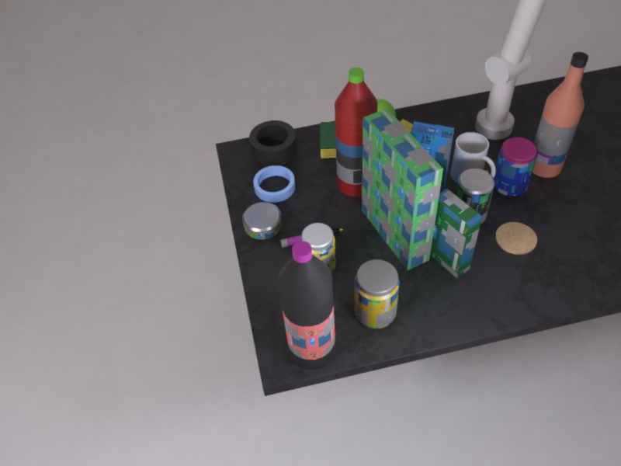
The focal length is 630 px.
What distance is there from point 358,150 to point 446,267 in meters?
0.306

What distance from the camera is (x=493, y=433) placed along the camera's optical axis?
173.6 centimetres

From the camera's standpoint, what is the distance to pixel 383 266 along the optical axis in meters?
1.162

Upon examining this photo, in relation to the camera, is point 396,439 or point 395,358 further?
point 396,439

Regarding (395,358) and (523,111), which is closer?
(395,358)

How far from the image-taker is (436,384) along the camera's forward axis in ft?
6.027

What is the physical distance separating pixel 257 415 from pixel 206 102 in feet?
4.711

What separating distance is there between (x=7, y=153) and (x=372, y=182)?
1.882m

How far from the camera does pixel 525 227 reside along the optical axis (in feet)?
4.444

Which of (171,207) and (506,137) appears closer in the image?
(506,137)

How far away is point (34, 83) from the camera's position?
112.57 inches

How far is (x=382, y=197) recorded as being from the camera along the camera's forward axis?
4.186 ft

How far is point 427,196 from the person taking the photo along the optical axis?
3.764ft

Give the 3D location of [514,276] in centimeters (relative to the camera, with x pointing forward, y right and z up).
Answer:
(128.3, 41.4, -8.7)

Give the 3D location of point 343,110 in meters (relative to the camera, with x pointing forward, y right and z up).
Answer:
(1.268, 0.066, 0.245)

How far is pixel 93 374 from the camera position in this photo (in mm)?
1915

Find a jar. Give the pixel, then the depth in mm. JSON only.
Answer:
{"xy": [515, 166], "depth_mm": 1345}

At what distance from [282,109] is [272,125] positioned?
1.137m

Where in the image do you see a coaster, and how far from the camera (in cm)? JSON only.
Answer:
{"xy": [516, 238], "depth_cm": 133.9}
